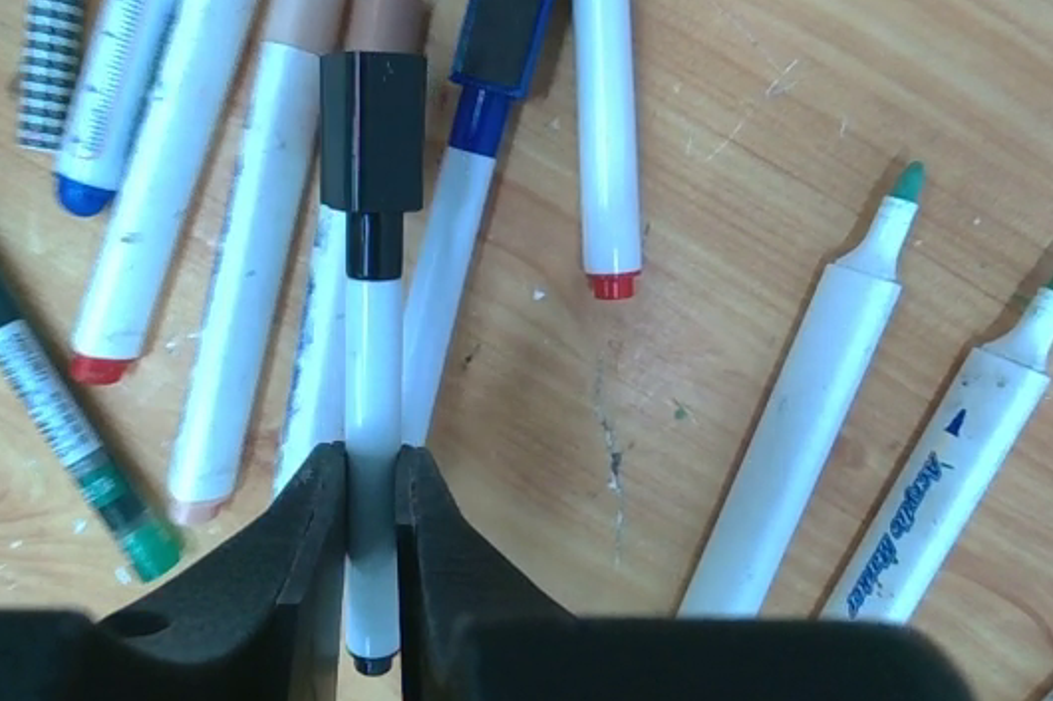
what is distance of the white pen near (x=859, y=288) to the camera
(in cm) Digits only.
14.3
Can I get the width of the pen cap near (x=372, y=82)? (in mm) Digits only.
15
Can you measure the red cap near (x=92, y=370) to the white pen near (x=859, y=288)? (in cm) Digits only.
13.9
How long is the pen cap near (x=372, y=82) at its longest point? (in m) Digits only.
0.032
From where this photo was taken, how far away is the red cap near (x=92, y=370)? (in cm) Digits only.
16.4
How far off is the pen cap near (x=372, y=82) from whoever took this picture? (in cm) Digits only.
12.0
